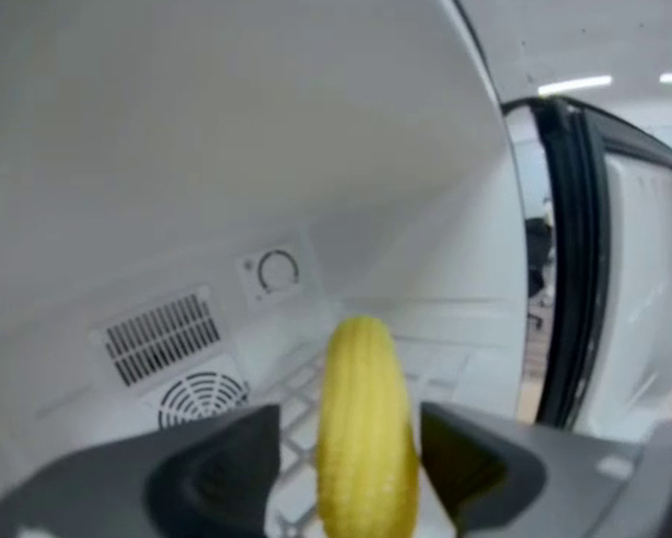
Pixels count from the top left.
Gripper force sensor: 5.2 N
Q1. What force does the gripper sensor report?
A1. 5.2 N

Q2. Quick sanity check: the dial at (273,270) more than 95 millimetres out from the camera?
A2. yes

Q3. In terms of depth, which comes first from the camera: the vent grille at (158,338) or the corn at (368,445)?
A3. the corn

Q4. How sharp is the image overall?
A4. Somewhat soft and blurry

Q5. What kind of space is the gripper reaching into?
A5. It is reaching into a white compartment with an open door, like the inside of a refrigerator.

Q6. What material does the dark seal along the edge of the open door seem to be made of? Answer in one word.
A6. Rubber

